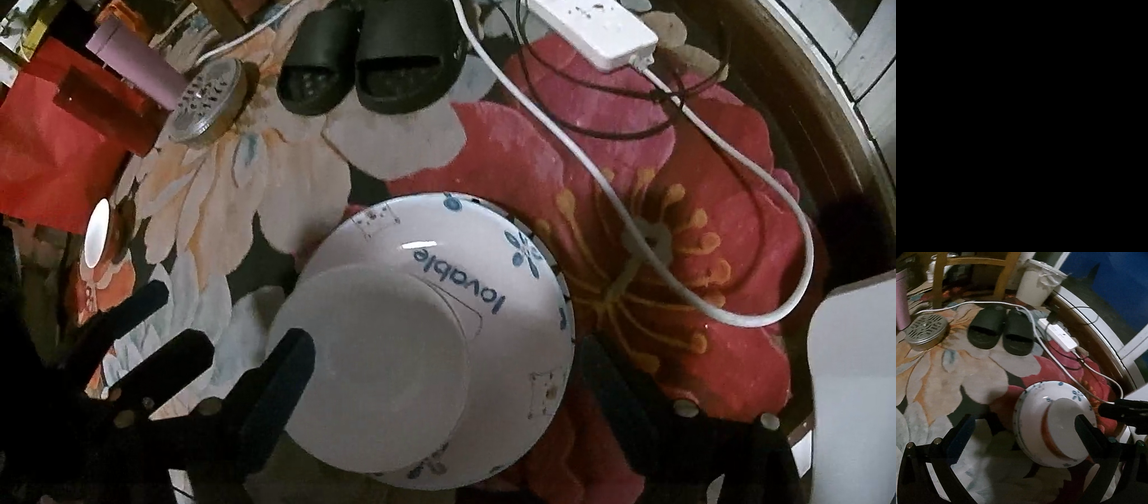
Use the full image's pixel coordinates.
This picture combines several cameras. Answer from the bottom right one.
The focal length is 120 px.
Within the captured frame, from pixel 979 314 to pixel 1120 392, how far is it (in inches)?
26.75

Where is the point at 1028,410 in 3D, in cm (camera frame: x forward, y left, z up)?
(20.1, -1.2, -5.6)

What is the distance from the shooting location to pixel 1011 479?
169 mm

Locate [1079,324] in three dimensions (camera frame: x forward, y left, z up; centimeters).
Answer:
(52.4, -29.4, 28.3)

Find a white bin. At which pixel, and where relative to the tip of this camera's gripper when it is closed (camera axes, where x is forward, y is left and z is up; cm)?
(1038, 283), offset (30.9, -7.1, 49.9)

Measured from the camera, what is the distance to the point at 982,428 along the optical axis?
208 mm

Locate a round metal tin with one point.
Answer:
(927, 331)

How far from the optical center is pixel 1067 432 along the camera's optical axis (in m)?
0.151

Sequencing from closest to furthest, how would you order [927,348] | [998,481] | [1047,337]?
1. [998,481]
2. [927,348]
3. [1047,337]

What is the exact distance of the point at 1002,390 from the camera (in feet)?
0.874

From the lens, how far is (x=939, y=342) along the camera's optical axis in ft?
0.864

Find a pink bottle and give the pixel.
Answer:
(899, 302)

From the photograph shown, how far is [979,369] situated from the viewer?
0.887 feet

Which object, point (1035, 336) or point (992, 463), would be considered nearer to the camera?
point (992, 463)

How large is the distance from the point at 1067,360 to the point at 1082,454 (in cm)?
33.8

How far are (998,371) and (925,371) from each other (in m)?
0.187

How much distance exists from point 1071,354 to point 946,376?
43.5cm

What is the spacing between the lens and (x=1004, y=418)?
235 mm

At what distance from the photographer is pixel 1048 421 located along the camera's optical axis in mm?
153

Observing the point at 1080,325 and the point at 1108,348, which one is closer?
the point at 1108,348
